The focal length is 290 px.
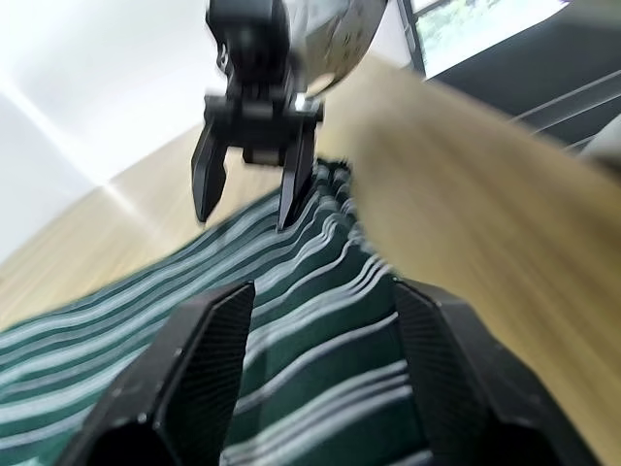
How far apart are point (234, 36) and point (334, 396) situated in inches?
8.32

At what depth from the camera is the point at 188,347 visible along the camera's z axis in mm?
61

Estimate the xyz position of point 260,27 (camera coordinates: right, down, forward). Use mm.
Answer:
(-34, -137, 180)

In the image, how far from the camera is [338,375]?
0.12 m

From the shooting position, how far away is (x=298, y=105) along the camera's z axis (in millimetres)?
215

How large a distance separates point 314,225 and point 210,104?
11.7 cm

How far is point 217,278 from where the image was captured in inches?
8.62

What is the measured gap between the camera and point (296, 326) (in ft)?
0.47

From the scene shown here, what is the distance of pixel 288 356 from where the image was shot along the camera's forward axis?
0.13 meters

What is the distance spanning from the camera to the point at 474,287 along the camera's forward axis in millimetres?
120

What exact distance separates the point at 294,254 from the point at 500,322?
115 mm

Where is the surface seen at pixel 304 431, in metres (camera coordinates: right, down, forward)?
(-0.004, 0.069, 0.112)

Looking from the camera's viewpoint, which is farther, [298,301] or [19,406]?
[19,406]

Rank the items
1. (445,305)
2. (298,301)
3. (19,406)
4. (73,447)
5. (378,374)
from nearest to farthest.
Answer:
(73,447)
(445,305)
(378,374)
(298,301)
(19,406)

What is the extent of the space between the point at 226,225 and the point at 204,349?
21.5 cm

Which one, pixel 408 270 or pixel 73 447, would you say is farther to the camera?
pixel 408 270

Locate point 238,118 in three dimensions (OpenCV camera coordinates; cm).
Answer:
(-5.6, -9.4, 21.1)

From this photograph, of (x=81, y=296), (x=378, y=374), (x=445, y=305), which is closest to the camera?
(x=445, y=305)

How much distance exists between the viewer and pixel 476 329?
0.07 meters

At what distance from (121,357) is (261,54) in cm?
22.8

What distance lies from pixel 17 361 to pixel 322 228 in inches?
11.61

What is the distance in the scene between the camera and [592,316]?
0.312ft
